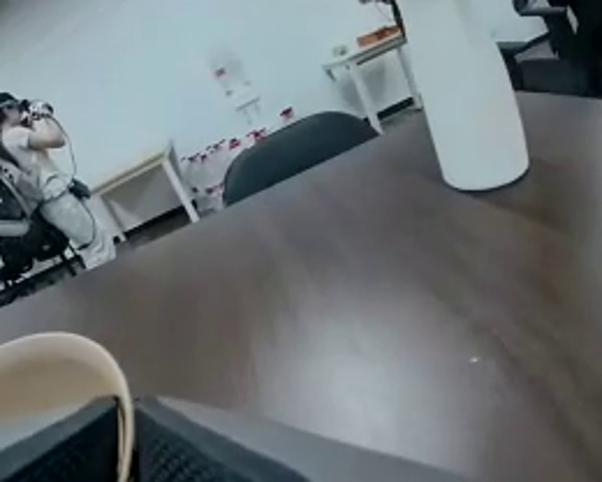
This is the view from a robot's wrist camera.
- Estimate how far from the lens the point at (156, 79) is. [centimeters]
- 270.1 centimeters.
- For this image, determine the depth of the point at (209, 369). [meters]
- 0.268 meters.
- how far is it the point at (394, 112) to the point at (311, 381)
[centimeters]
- 347.6 centimeters.
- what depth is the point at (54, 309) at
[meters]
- 0.456 meters.
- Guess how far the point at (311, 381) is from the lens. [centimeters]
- 23.7 centimeters.
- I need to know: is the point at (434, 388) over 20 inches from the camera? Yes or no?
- No.
